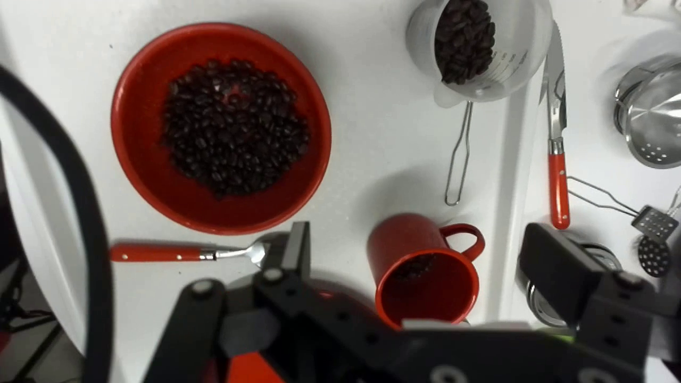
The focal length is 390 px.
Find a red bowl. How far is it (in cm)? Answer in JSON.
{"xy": [138, 138], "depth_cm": 31.4}
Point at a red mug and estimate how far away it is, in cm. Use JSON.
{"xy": [399, 244], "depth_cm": 35.1}
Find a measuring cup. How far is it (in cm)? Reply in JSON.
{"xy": [508, 58], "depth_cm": 34.7}
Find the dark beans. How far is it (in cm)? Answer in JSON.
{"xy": [236, 135], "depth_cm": 34.6}
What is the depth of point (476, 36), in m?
0.306
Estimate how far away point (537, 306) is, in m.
0.411
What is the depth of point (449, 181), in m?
0.388
